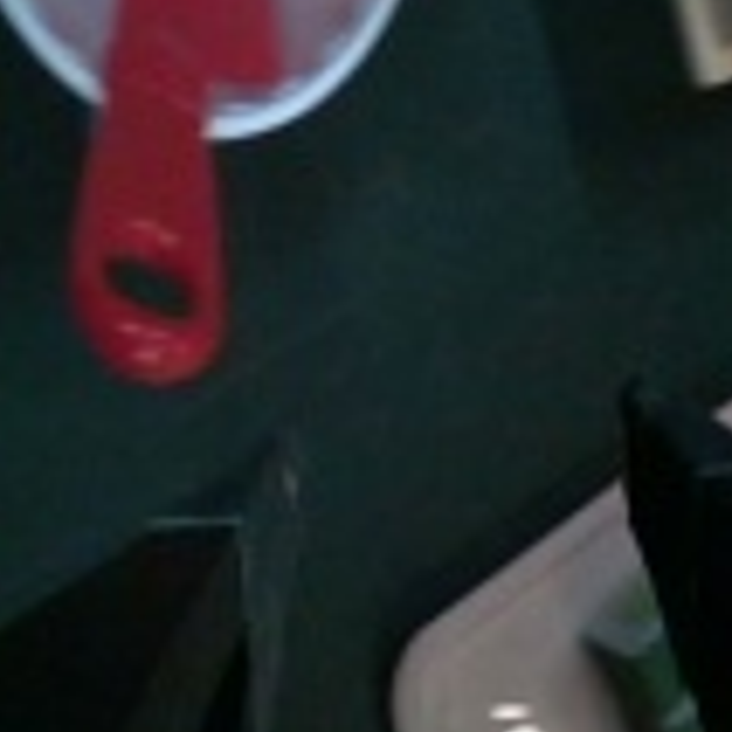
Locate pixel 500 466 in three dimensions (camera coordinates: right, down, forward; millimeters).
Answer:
(46, 25, 368)

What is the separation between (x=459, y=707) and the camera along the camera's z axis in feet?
1.190

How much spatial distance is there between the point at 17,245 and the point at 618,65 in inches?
8.16

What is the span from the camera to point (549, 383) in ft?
1.222

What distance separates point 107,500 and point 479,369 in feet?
0.407

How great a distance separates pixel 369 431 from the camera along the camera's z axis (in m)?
0.355

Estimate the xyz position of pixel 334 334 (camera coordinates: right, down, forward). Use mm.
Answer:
(-10, -8, 351)

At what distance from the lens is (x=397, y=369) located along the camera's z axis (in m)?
0.357

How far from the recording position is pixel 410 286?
358 mm

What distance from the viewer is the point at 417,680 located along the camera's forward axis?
351mm

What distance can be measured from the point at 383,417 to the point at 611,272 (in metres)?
0.092

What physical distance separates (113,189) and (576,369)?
8.78 inches

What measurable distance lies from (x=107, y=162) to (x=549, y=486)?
8.59 inches

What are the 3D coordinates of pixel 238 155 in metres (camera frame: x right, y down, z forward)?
(-0.040, -0.050, 0.341)

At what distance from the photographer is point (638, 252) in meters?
0.382

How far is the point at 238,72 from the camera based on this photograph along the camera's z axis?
0.813 feet

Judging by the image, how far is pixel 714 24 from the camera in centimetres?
38.2
